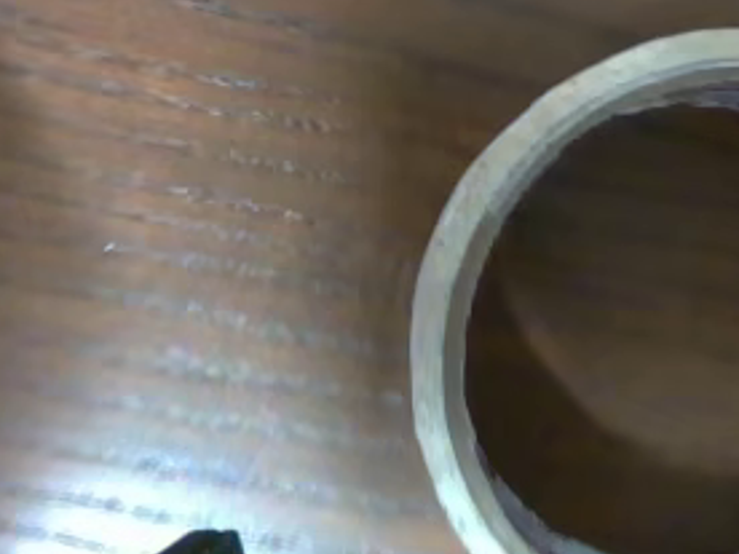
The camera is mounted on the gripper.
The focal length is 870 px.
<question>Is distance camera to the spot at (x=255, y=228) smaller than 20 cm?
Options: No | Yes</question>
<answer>Yes</answer>
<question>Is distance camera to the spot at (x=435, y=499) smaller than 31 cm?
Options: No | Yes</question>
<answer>Yes</answer>
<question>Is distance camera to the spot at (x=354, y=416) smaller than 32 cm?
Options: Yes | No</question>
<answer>Yes</answer>
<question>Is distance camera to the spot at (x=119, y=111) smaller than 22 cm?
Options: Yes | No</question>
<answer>Yes</answer>
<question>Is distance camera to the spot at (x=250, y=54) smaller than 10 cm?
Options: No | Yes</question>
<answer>No</answer>
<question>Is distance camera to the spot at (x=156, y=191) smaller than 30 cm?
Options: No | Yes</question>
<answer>Yes</answer>
